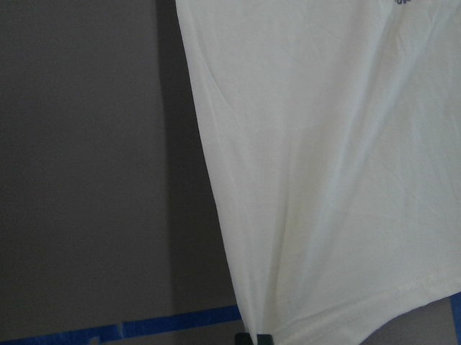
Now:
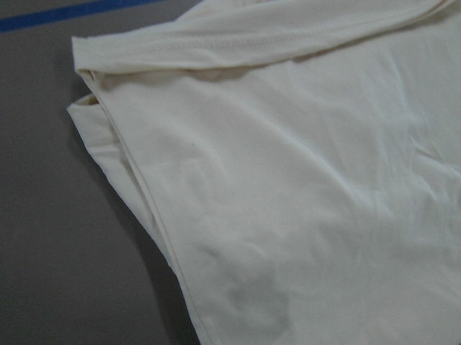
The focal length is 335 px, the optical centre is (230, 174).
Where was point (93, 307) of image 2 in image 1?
[113, 27]
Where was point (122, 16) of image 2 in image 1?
out of view
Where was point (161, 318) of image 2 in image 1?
[161, 47]
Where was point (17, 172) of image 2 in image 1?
out of view
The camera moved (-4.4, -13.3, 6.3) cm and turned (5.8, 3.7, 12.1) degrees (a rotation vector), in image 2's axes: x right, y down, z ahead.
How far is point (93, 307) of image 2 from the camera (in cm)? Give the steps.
Same point in image 1: (113, 27)
Lens distortion: small
Corrected for the turn = (113, 27) rotated by (-5.8, -3.7, -12.1) degrees = (68, 92)
Parallax in y = 92 - 307 = -215 px
Pixels from centre = 92 - 174 = -82 px
Depth = (focal length × move down - pixels from centre × move ahead) / parallax = (335 × (-13.3) - (-82) × 6.3) / (-215) = (-4455.5 - (-516.6)) / (-215) = -3938.9 / (-215) = 18.3 cm
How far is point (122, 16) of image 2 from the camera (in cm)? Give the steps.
Same point in image 1: out of view, so can't triangulate
Depth ≈ 22.7 cm
